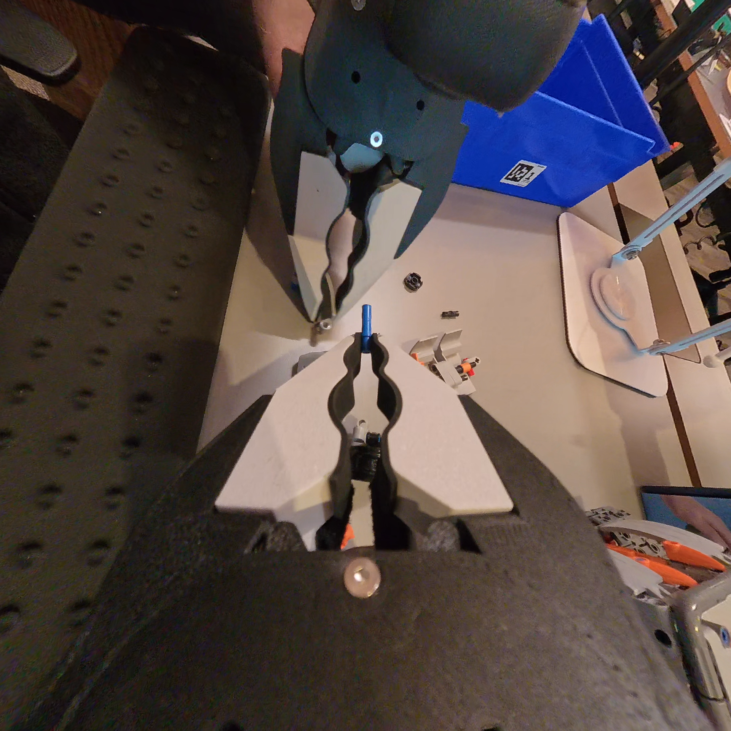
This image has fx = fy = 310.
For my depth test, please say which of the point at (379, 470) and the point at (180, 485) is the farther object. the point at (379, 470)
Estimate how far the point at (379, 470) lies from the point at (345, 523) in the physical scene. 38 mm
distance from the point at (616, 140) to the point at (192, 57)? 388 mm
How far is the point at (345, 523) from where the picture was taken? 189 mm
Is the point at (626, 418) or the point at (427, 423) the nearer one? the point at (427, 423)
Of the point at (616, 140) and the point at (192, 57), which has the smaller depth? the point at (192, 57)
